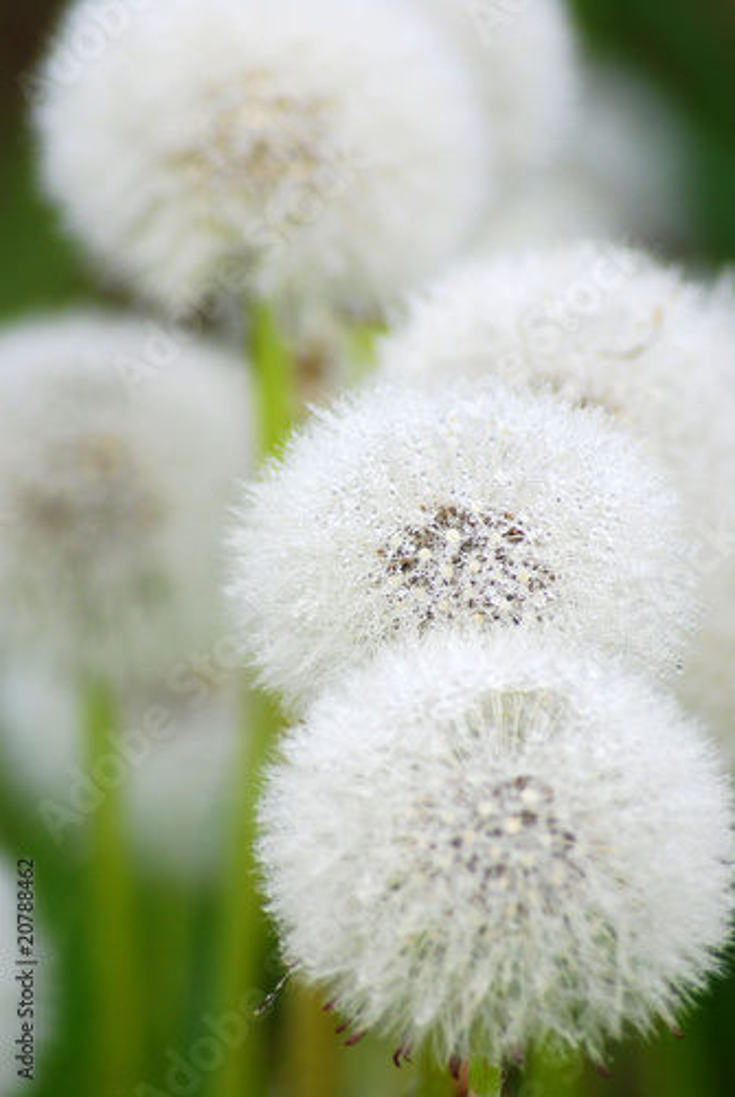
closer one? the green stem located at x=270, y=378 / the brown seed cluster located at x=470, y=569
brown seed cluster
What's your best estimate of how long the dandelion seed located at x=446, y=551 is, in centimetres? Roughly is fine. Digits only.
4
Guess how far the dandelion seed located at x=446, y=551 is from the lens. [centimetres] Roughly is fine. Digits only.
19
